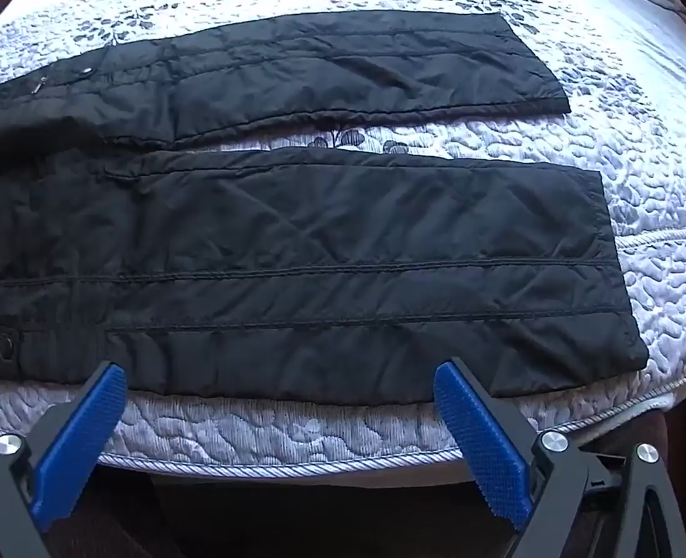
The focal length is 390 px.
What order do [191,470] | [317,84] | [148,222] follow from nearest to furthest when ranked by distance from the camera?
[191,470], [148,222], [317,84]

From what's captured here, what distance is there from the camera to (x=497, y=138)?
326mm

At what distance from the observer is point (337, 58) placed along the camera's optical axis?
33.9 centimetres

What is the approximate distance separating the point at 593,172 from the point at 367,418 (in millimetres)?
313

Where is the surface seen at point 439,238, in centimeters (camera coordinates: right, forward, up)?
(7.0, 26.9, 2.8)

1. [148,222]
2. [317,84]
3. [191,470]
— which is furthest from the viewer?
[317,84]

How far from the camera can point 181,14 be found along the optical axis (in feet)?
1.524

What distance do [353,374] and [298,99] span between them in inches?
9.31

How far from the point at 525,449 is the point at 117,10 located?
78.6 cm

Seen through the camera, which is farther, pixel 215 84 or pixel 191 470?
pixel 215 84

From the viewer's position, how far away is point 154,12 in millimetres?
468

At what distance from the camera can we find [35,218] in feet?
0.871

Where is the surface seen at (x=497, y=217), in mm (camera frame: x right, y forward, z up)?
(121, 277, 45)

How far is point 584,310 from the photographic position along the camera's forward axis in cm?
26.1

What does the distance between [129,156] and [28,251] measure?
131mm

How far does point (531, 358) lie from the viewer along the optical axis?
254mm

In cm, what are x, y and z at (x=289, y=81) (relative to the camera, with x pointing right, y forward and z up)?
(-4.5, 32.3, 18.4)

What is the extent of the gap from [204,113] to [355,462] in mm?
318

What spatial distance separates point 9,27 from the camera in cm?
48.0

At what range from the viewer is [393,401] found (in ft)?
0.811

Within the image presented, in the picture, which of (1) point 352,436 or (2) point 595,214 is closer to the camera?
(1) point 352,436

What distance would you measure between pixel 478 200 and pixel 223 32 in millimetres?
338
